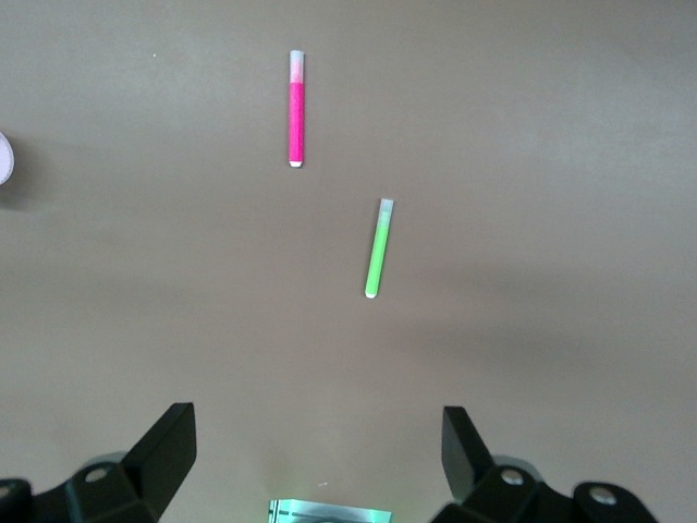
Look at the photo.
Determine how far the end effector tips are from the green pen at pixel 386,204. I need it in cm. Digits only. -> 40.3
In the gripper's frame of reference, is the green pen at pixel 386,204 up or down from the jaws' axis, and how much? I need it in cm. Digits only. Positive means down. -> -9.1
